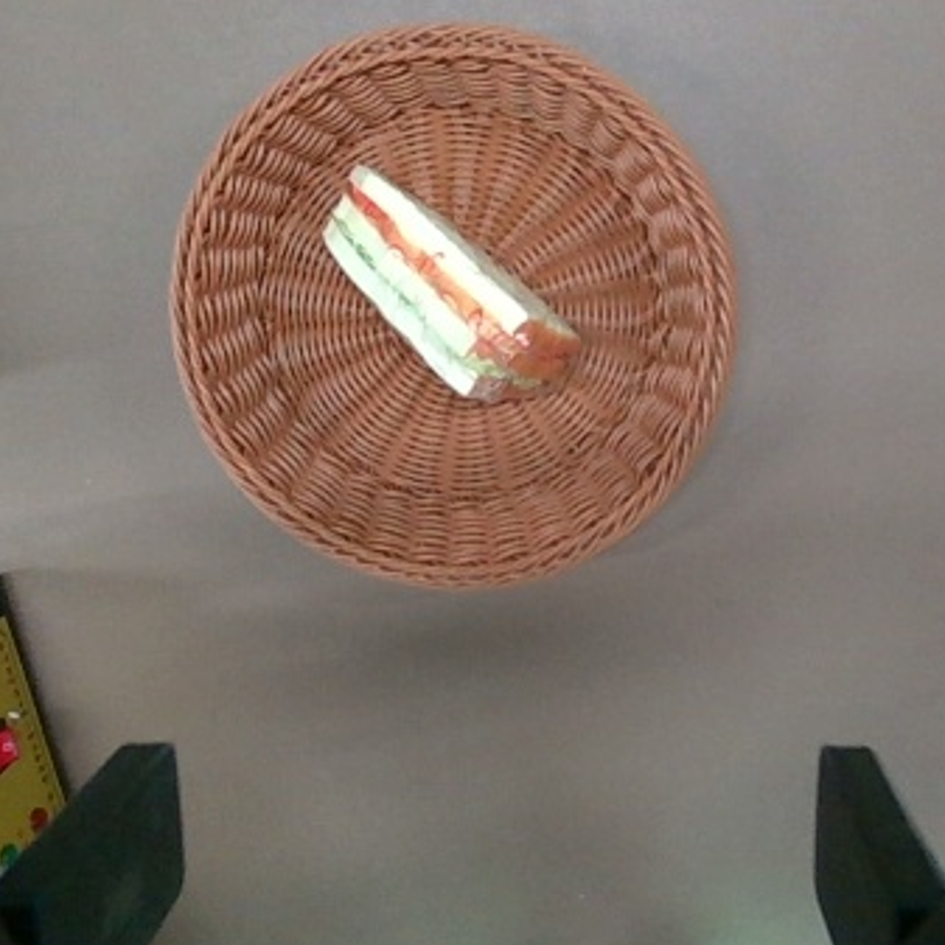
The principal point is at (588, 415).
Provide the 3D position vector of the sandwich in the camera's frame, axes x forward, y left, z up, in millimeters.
(513, 66, 63)
